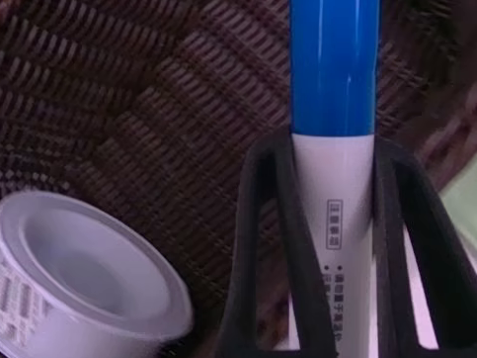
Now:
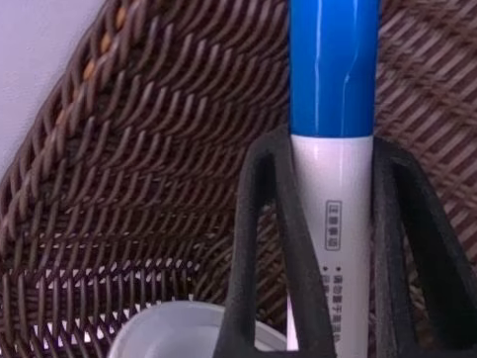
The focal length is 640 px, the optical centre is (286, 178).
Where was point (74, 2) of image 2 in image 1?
out of view
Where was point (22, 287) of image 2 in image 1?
out of view
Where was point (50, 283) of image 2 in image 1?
out of view
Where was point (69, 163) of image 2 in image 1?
out of view
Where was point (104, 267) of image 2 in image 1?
out of view
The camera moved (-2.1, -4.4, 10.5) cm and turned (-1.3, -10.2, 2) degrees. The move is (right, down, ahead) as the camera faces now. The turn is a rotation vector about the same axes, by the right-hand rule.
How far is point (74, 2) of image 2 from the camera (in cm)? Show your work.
In image 1: out of view, so can't triangulate
Estimated depth ≈ 18.5 cm
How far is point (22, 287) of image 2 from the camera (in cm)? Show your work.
In image 1: out of view, so can't triangulate
Estimated depth ≈ 24.3 cm
